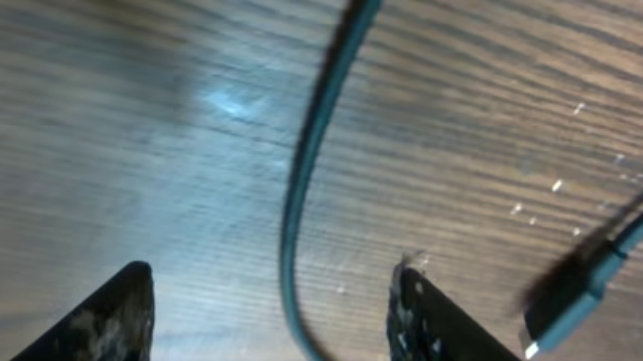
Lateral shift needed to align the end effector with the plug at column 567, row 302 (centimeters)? right by 8.0
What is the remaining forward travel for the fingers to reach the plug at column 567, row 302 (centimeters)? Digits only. 3.2
